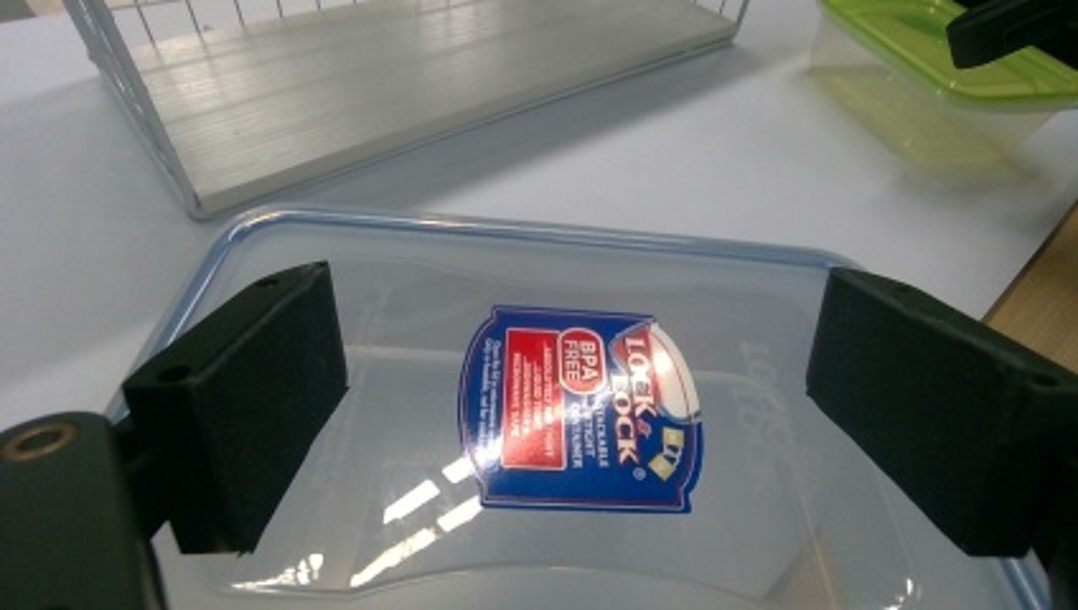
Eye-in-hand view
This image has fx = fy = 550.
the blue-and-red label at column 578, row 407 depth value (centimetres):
12.1
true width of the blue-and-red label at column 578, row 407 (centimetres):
5.3
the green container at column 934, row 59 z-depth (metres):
0.312
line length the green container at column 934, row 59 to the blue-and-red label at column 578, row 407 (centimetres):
33.2
